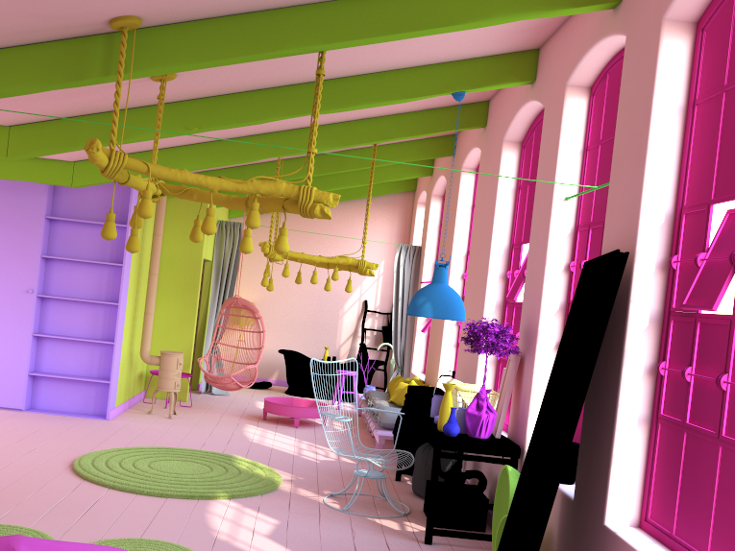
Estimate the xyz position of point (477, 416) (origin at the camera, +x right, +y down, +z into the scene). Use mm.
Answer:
(848, 1093, 6630)

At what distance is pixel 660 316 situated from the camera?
15.7 ft

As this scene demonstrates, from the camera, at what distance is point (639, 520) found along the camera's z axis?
4.77m

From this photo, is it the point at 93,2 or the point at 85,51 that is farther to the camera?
the point at 85,51

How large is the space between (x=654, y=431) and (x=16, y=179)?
726 centimetres

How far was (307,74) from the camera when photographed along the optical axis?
281 inches

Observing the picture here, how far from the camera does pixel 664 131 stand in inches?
190

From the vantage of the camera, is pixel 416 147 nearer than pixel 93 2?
No

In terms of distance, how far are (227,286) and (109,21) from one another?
8699 millimetres

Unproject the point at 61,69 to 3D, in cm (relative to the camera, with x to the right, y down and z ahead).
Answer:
(-190, -128, 526)

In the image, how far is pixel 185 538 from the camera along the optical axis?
5.85 m

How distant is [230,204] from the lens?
6187 mm

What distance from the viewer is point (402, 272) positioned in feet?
45.3

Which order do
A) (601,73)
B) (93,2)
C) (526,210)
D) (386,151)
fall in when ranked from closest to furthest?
(93,2)
(601,73)
(526,210)
(386,151)

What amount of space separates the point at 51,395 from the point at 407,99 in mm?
5820

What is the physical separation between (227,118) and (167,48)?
2031 millimetres

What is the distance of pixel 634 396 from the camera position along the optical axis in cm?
478

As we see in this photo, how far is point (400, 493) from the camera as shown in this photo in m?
8.01

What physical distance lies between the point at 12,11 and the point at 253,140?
4745mm

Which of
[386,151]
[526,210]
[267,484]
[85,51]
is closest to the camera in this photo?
[85,51]

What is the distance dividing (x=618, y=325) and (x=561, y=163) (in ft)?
6.66

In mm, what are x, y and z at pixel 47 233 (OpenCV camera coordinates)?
(-3866, -506, 10143)
